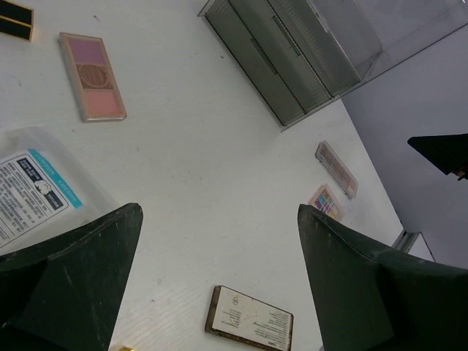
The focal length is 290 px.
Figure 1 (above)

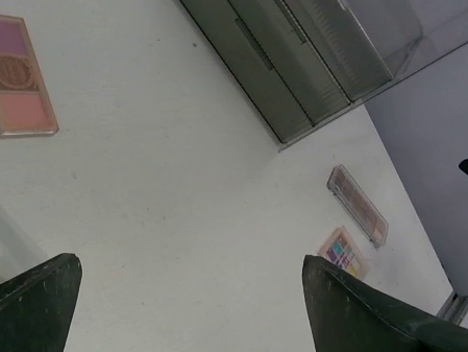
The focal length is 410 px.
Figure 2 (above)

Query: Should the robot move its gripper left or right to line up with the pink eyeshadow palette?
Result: Left.
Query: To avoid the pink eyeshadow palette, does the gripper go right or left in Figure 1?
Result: Right.
